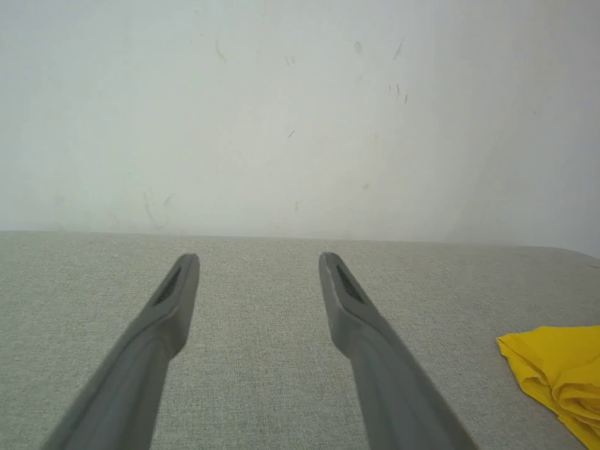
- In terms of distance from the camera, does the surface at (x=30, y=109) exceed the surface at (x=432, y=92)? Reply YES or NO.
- NO
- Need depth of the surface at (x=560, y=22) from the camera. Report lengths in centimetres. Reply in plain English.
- The surface at (x=560, y=22) sits 49.8 centimetres from the camera.
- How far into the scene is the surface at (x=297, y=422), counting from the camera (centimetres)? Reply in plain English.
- The photo places the surface at (x=297, y=422) at a depth of 19.9 centimetres.
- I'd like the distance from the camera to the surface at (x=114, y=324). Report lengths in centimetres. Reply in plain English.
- Relative to the camera, the surface at (x=114, y=324) sits at a depth of 24.2 centimetres.
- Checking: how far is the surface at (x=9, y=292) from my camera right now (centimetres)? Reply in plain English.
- In this image, the depth of the surface at (x=9, y=292) is roughly 26.1 centimetres.
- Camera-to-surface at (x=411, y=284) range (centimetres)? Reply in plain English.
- The camera sees the surface at (x=411, y=284) at a depth of 35.2 centimetres.
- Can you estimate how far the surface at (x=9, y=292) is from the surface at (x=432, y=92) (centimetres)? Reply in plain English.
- A string stretched from the surface at (x=432, y=92) to the surface at (x=9, y=292) would measure 61.6 centimetres.
